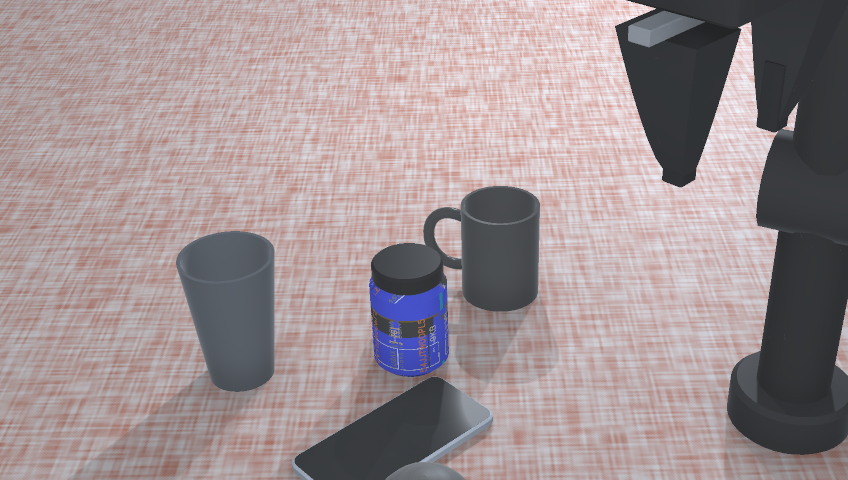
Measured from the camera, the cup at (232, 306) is eighty-five centimetres away.
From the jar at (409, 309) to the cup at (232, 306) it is thirteen centimetres.
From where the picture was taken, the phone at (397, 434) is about eighty-four centimetres away.
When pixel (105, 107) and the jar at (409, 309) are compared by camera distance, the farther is pixel (105, 107).
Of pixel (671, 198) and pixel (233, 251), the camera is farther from pixel (671, 198).
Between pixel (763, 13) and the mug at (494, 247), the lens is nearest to pixel (763, 13).
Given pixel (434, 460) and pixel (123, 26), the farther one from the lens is pixel (123, 26).
